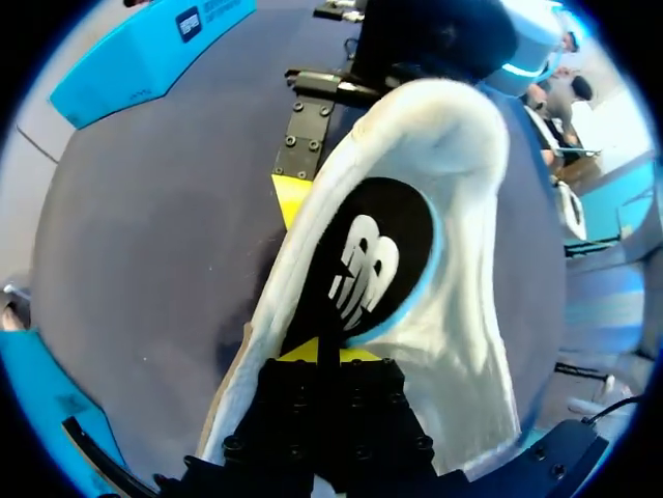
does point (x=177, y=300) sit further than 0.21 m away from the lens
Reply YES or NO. NO.
